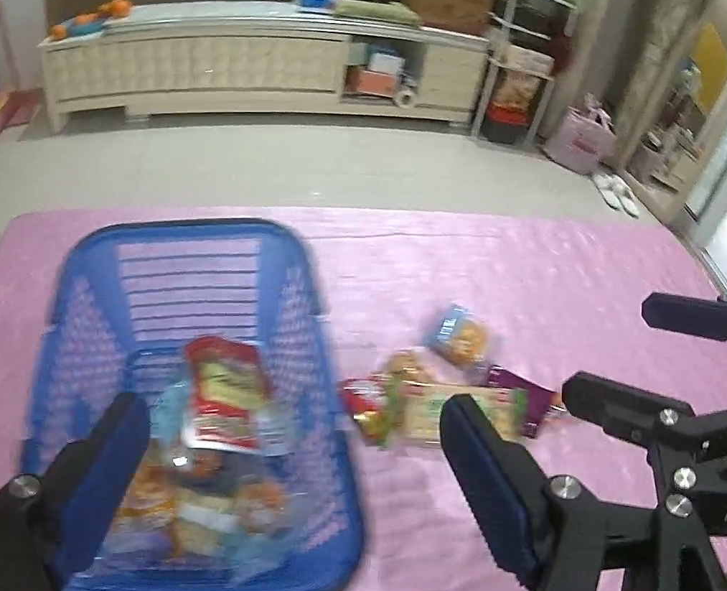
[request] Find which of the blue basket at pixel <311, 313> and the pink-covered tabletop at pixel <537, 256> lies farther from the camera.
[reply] The pink-covered tabletop
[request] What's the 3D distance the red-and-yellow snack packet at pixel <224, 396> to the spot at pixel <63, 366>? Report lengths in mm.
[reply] 117 mm
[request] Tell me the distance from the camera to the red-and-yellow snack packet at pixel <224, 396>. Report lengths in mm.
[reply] 300 mm
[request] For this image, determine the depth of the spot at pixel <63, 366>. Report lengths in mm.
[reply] 226 mm
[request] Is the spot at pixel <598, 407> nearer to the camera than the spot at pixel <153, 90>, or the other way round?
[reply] The spot at pixel <598, 407>
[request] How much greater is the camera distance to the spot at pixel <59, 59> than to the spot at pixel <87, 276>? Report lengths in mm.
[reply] 831 mm
